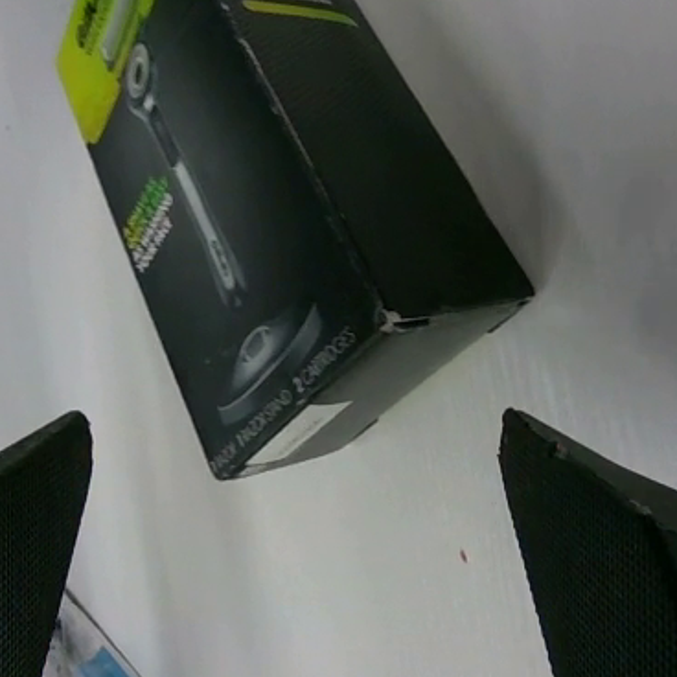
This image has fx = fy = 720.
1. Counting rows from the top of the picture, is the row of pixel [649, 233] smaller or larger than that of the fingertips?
The row number is smaller for pixel [649, 233].
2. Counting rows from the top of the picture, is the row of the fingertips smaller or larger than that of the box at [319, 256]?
The row number is larger for the fingertips.
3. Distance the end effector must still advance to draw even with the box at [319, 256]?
0.042 m ahead.
